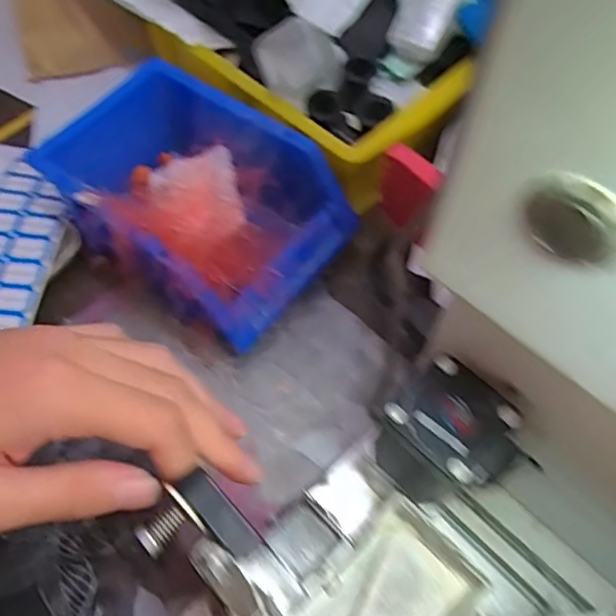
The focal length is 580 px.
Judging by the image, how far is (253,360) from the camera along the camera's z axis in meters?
0.37

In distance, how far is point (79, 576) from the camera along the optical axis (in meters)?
0.30

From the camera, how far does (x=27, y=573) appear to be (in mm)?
297

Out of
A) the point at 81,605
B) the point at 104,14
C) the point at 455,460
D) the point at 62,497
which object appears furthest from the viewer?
the point at 104,14

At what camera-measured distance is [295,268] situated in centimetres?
35.6

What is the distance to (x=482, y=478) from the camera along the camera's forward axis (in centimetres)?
22.7

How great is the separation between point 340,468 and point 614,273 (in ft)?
0.71

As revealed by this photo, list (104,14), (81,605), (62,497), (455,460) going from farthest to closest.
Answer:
(104,14)
(81,605)
(455,460)
(62,497)

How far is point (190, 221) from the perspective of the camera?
34.8 centimetres

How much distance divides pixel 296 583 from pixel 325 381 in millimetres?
177

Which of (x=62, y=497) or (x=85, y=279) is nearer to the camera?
(x=62, y=497)

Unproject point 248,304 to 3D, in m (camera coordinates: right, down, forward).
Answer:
(-0.035, -0.002, 0.332)

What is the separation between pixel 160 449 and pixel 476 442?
4.74 inches

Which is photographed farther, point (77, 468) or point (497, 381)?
point (497, 381)

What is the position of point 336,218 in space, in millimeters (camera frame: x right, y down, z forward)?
(17, -57, 373)

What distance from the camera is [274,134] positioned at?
1.171 feet

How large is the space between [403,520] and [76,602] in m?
0.18

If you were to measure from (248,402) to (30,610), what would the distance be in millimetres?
162

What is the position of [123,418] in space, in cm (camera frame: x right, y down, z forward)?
(-6.4, 3.8, 19.3)

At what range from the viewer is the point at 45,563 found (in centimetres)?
30.0

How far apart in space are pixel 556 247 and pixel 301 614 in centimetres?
22.3

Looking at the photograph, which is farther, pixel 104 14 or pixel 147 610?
pixel 104 14

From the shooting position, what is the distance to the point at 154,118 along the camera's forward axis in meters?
0.39
